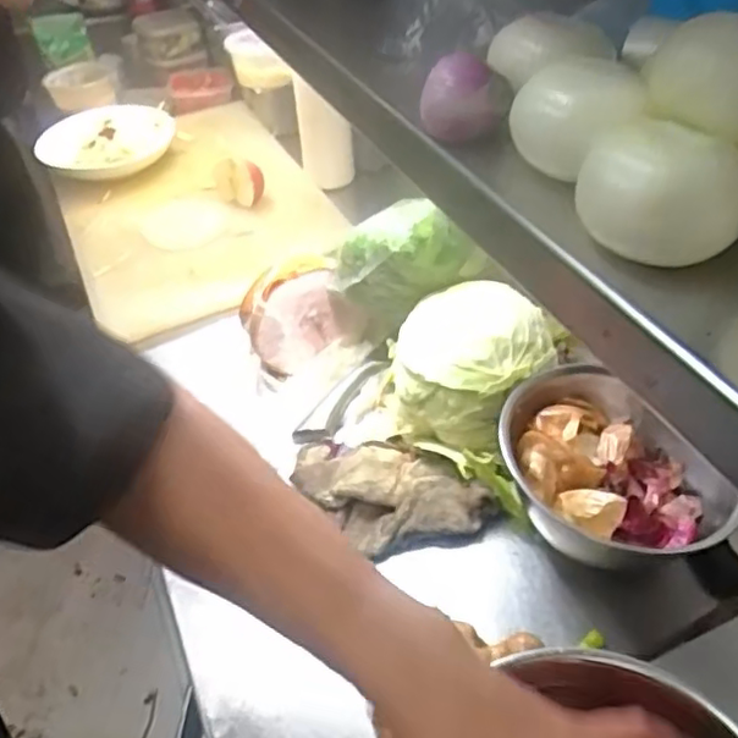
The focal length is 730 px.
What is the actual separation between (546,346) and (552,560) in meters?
0.191

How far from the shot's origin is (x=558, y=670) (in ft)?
1.483

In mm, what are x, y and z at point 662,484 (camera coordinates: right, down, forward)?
(248, 97, 622)

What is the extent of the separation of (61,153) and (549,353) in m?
0.876

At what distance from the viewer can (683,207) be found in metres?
0.262

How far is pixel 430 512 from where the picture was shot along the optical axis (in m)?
0.666

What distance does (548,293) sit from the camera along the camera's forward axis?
0.315 m

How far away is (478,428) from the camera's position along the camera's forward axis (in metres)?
0.673

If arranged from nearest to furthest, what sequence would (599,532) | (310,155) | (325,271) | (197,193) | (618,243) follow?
(618,243), (599,532), (325,271), (197,193), (310,155)

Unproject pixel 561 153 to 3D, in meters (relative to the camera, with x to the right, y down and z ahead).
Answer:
(0.085, -0.095, 0.317)

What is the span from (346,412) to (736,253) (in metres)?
0.552

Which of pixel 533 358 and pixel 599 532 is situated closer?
pixel 599 532

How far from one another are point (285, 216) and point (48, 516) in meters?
0.754

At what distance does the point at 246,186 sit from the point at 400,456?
0.559 metres

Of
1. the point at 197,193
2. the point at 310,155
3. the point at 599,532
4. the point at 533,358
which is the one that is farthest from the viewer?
the point at 310,155

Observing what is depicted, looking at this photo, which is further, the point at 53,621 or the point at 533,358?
the point at 53,621

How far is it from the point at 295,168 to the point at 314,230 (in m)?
0.162

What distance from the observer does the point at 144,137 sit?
119.2cm

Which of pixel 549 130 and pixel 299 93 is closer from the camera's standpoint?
pixel 549 130

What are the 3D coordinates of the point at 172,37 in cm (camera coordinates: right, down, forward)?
(-39.9, -67.4, 146.0)

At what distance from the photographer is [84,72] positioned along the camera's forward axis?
1348 mm

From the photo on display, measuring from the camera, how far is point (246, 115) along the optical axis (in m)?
1.325

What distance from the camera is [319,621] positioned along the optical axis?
36.8 cm
